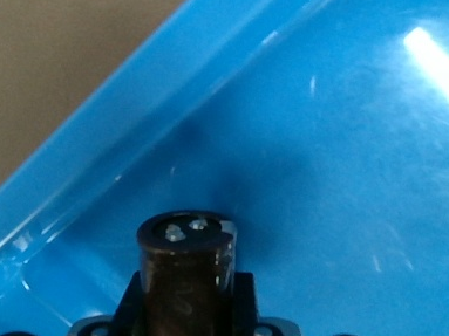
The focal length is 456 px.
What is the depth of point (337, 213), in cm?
15.2
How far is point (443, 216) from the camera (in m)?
0.148
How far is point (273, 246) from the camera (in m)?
0.159
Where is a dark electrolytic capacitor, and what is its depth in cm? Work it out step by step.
Position in the image: (186, 297)
Opposite edges: (145, 315), (231, 315)
Size in the image = 231 − 145 = 86 px
Actual size ≈ 2.5 cm
Depth = focal length × actual size ÷ size in the image = 456 × 2.5 ÷ 86 = 13.3 cm
